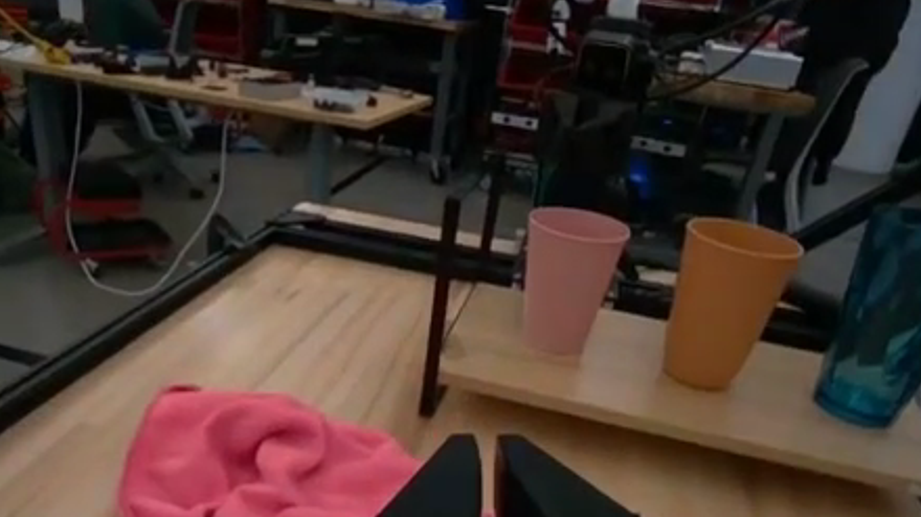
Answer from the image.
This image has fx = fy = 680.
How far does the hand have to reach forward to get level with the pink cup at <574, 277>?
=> About 43 centimetres.
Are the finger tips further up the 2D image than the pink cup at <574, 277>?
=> No.
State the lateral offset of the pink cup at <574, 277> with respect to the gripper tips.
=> 10 centimetres right.
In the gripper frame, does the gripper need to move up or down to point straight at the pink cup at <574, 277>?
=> Down.
